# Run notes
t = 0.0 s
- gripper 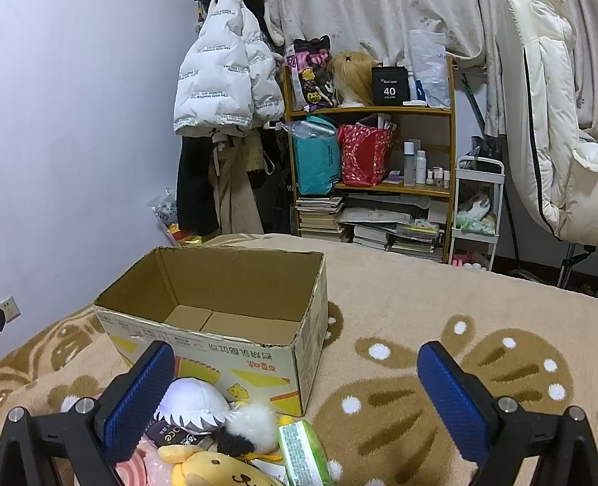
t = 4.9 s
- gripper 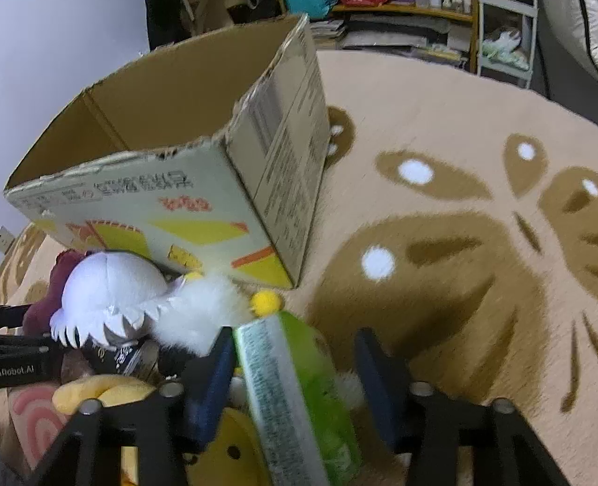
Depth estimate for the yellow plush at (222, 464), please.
3.3 in

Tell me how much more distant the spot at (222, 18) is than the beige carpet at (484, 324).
27.1 in

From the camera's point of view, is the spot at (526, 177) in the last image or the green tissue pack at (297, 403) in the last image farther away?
the spot at (526, 177) in the last image

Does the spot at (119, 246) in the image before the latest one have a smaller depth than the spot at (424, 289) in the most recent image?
no

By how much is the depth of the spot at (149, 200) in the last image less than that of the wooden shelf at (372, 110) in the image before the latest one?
35.7 in

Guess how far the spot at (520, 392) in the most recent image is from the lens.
4.1 in

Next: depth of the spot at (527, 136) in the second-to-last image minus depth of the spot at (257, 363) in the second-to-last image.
12.9 in

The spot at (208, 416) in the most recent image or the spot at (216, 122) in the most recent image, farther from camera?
the spot at (216, 122) in the most recent image

